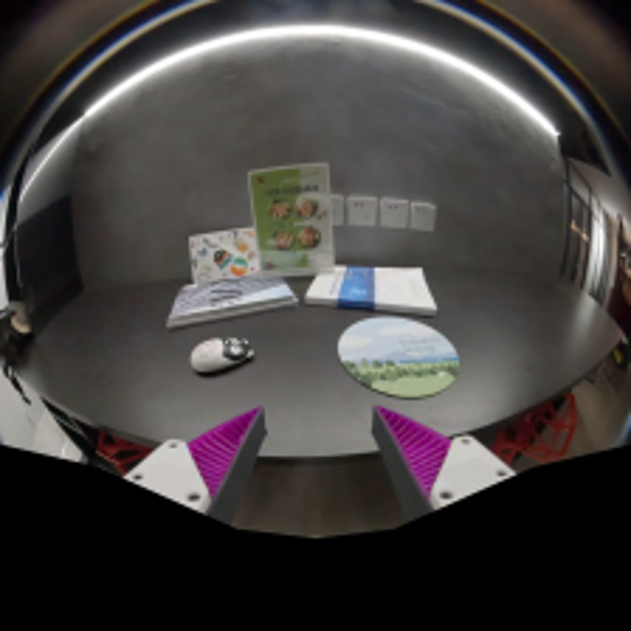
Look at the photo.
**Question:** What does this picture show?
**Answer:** It shows a wide-angle view of a dark table against a grey wall, with a computer mouse, a round mat, cards and stacks of papers or books on it, seen from above a gripper.

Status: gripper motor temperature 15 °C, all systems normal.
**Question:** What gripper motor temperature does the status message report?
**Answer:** The reported gripper motor temperature is 15 °C.

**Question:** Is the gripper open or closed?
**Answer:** It is open.

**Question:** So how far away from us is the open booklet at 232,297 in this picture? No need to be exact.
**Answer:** 23 inches.

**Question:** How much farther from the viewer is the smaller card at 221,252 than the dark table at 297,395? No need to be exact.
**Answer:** 14 inches.

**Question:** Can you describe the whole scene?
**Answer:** A dark table stands against a grey wall with a row of white wall plates and a bright strip of light above. On it are a white and black computer mouse, a round mat with a landscape picture, two flat stacks of books or papers, and two upright cards, the taller one green and white. Two gripper fingers with purple ribbed inner surfaces reach in from the bottom, and some red items are visible below the table's edge.

